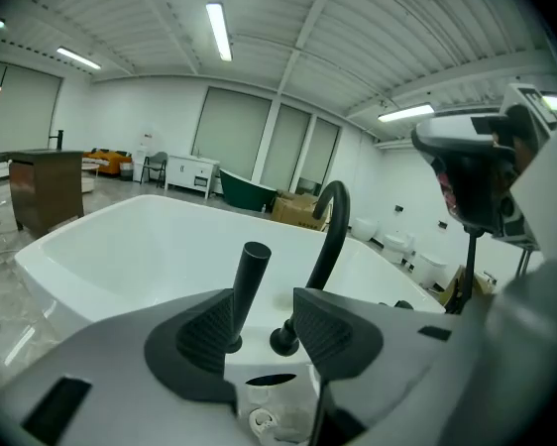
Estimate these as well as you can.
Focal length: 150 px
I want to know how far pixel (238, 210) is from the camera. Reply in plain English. Looking through the camera, pixel (238, 210) is about 9ft away.
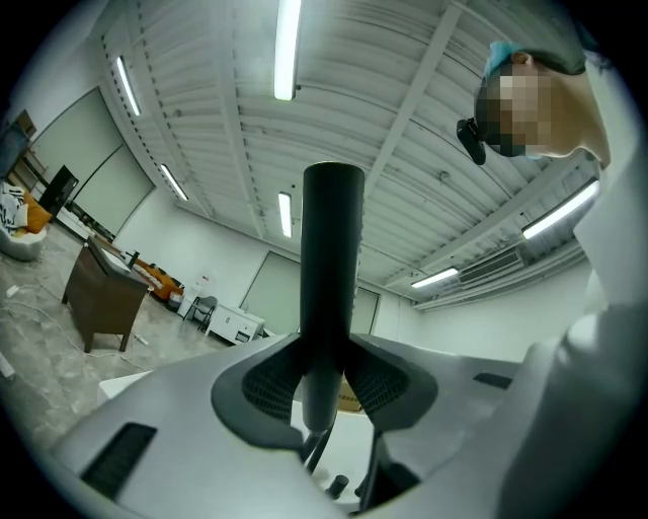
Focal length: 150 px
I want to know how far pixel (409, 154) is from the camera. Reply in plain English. Looking through the camera, pixel (409, 154) is about 4ft away.
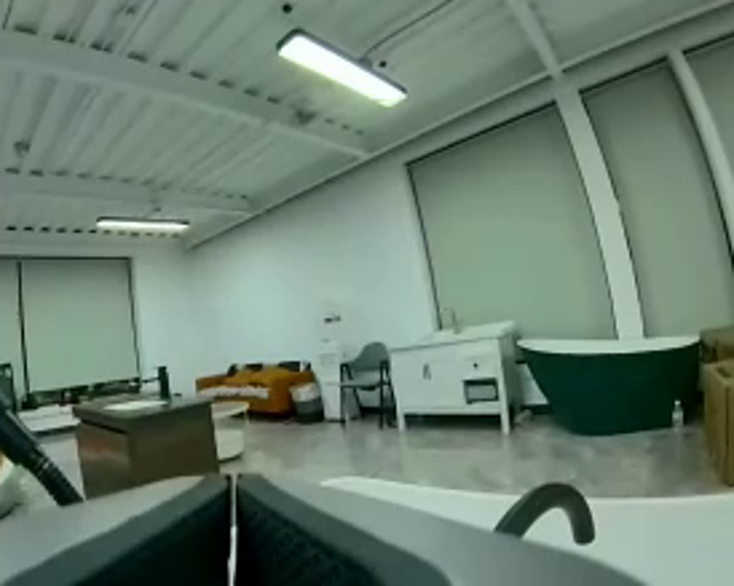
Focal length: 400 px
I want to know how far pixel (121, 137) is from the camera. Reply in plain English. Looking through the camera, pixel (121, 137) is about 9ft away.
